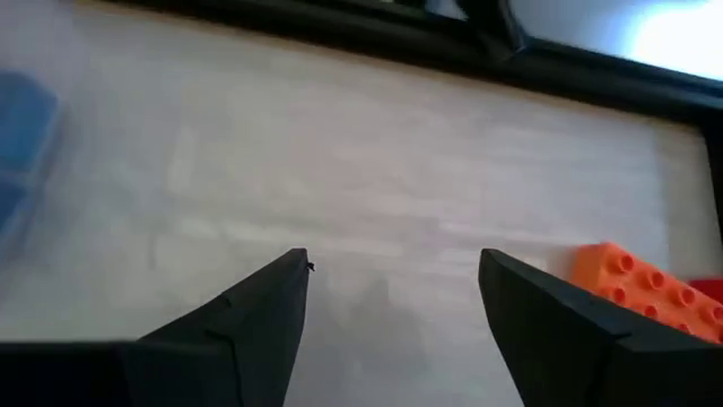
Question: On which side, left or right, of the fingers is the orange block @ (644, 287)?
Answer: right

